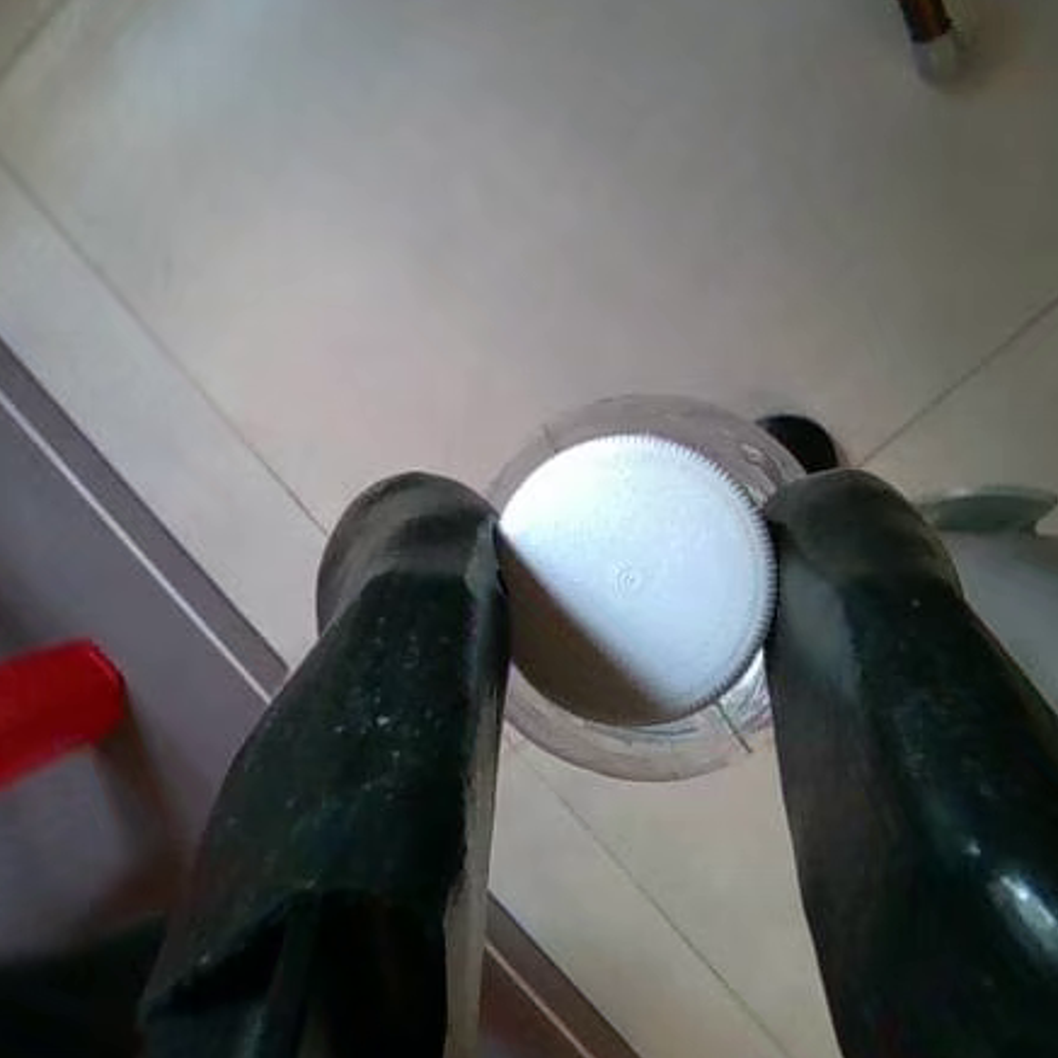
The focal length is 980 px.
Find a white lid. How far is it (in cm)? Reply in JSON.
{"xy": [637, 560], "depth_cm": 8.8}
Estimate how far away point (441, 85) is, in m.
0.64
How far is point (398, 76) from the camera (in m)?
0.65
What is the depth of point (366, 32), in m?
0.65
